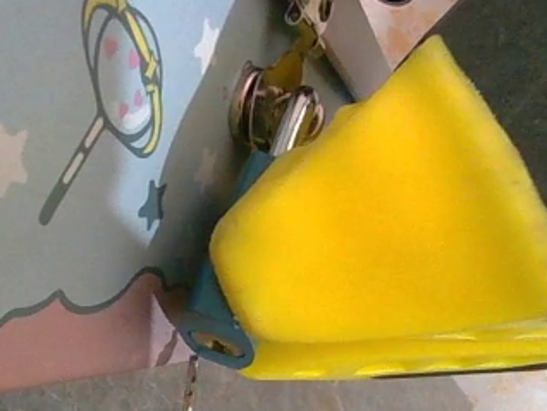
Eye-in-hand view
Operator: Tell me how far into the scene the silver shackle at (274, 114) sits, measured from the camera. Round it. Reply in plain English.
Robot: The silver shackle at (274, 114) has a depth from the camera of 4in.
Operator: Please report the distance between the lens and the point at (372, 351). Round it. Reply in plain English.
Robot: The camera sees the point at (372, 351) at a depth of 4in.
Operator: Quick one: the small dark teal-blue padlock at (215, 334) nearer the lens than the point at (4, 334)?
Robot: no
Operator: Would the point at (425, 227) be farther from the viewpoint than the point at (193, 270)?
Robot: no
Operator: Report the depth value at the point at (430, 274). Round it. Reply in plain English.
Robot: In camera coordinates, the point at (430, 274) has a depth of 3in.
